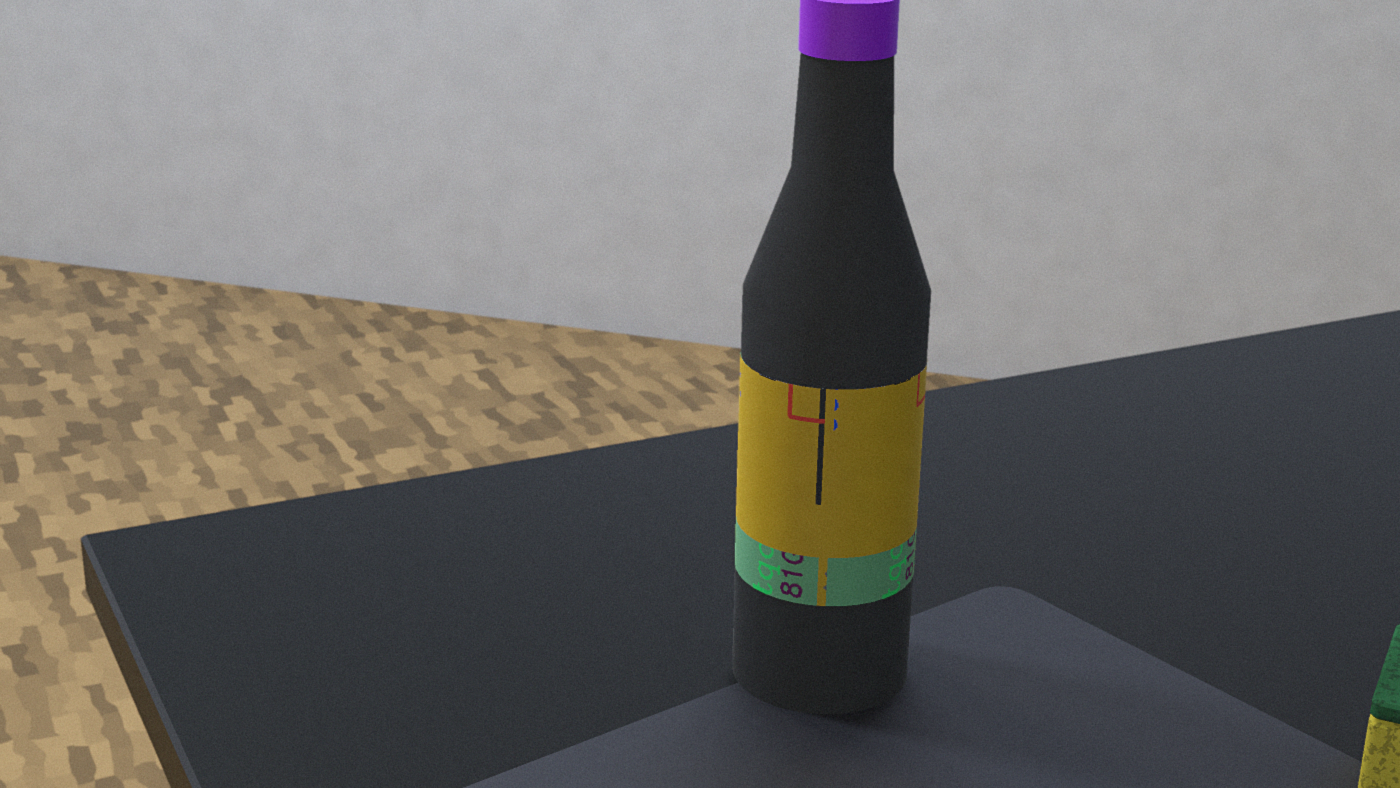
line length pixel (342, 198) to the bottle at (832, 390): 3.02 metres
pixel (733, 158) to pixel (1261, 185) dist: 0.84 metres
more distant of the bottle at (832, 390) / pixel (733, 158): pixel (733, 158)
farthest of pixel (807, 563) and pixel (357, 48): pixel (357, 48)
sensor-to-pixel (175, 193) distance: 3.64 metres
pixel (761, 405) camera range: 0.63 metres
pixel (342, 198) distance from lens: 3.54 metres
